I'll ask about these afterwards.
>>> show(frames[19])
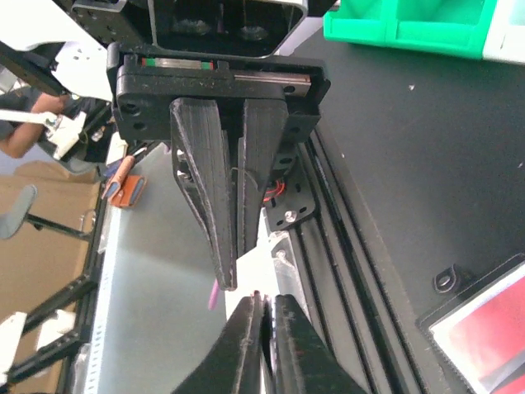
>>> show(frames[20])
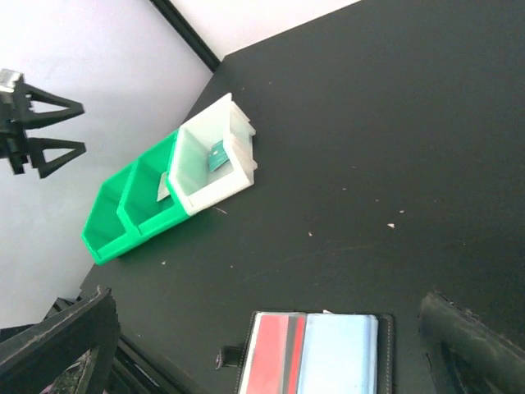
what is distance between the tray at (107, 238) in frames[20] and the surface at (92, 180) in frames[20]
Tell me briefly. roughly 17.6 cm
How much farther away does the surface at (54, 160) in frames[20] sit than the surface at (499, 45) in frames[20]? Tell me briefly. About 11.6 cm further away.
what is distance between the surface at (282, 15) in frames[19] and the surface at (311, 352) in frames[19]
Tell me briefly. It comes to 9.9 cm.
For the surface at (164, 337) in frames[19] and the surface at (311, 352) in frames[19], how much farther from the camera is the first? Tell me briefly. Depth difference is 41.2 cm.
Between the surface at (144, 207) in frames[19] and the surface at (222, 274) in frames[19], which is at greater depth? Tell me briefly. It would be the surface at (144, 207) in frames[19].
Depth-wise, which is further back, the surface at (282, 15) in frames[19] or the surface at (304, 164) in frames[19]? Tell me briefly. the surface at (304, 164) in frames[19]
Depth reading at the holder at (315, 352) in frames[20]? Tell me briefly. Depth: 29.1 cm.
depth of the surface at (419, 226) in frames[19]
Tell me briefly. 31.6 cm, roughly.
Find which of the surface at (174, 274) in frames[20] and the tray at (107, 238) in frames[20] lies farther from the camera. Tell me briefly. The tray at (107, 238) in frames[20] is the more distant one.
